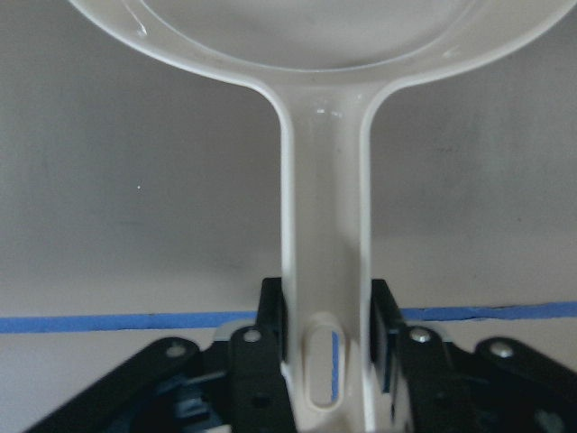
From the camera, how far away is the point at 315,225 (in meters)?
0.15

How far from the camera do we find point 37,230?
8.24 inches

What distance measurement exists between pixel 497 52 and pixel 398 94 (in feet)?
0.17

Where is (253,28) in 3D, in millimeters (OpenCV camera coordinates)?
(-17, -81, 181)

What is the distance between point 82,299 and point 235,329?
137 millimetres

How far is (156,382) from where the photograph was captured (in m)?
0.09

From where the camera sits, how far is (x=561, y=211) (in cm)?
22.2

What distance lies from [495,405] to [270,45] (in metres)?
0.16

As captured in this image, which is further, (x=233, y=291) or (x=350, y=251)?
(x=233, y=291)

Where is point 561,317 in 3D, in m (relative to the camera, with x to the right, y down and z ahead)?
(0.148, 0.056, 0.229)

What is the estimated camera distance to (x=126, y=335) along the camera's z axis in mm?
219

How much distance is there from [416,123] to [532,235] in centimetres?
8.8

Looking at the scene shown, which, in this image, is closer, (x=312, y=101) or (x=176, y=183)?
(x=312, y=101)

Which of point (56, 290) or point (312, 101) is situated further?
point (56, 290)

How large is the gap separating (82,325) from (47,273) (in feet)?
0.10

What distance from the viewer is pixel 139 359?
0.324 ft

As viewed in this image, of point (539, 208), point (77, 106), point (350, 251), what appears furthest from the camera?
point (539, 208)

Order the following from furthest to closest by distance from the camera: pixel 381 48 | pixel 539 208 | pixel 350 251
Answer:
1. pixel 539 208
2. pixel 381 48
3. pixel 350 251

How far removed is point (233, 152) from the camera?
0.21m

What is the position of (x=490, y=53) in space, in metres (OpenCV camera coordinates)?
(0.079, -0.064, 0.165)

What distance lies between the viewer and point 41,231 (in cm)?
20.9

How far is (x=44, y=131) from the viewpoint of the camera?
7.95 inches

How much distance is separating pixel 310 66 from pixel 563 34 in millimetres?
129
